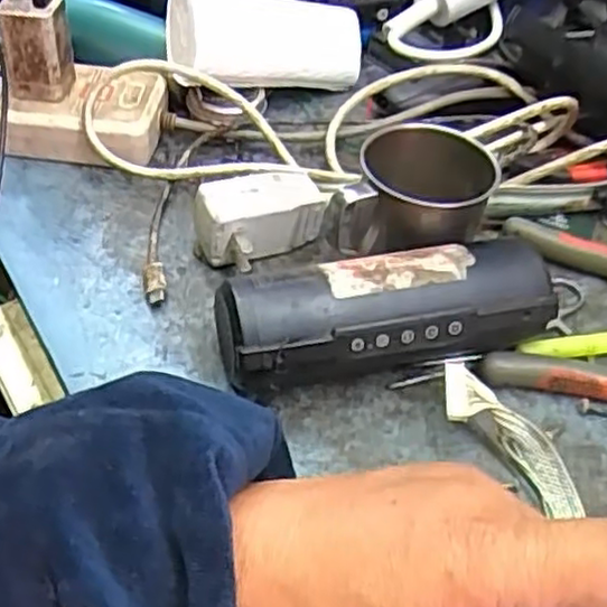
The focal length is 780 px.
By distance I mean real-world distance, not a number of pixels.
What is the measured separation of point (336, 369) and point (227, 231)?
0.099 m

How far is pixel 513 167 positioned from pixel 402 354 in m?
0.177

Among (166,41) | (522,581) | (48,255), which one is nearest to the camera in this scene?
(522,581)

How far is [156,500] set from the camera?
0.248 meters

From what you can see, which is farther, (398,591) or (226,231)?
(226,231)

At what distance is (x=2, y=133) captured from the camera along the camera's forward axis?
0.457m

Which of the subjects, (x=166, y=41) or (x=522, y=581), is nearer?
(x=522, y=581)

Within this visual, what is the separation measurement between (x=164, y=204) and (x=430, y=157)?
15.4 centimetres

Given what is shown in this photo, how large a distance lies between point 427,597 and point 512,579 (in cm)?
2.2

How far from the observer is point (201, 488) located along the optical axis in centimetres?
23.5

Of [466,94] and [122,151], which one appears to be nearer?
[122,151]

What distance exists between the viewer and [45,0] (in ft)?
1.386

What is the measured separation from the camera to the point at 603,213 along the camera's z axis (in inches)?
18.92

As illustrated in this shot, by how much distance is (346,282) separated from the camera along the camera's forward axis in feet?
1.146

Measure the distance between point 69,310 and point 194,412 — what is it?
16.7cm

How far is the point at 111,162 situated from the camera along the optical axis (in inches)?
18.19

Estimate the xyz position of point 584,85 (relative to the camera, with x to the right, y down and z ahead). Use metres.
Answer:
(0.163, -0.128, 0.469)

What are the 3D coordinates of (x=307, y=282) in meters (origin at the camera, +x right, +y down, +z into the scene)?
(0.001, -0.009, 0.348)

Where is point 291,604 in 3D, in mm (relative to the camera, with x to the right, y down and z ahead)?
(-4, 86, 227)

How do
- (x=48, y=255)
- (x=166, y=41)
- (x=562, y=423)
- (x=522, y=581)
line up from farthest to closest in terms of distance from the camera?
(x=166, y=41), (x=48, y=255), (x=562, y=423), (x=522, y=581)

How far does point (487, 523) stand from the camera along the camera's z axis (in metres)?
0.219

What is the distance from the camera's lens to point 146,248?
425 millimetres

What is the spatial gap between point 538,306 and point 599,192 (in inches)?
5.33
